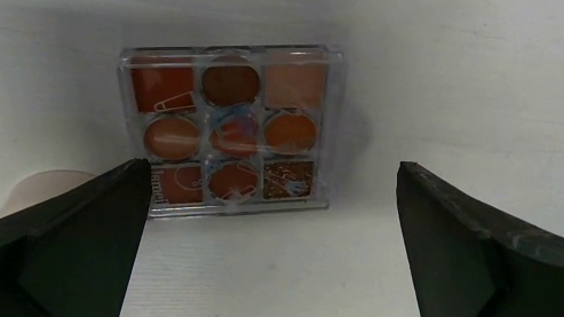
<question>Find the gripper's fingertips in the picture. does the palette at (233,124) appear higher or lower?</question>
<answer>Higher.</answer>
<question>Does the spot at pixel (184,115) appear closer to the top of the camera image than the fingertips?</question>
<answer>Yes.</answer>
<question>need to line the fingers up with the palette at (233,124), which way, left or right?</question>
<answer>Left.</answer>
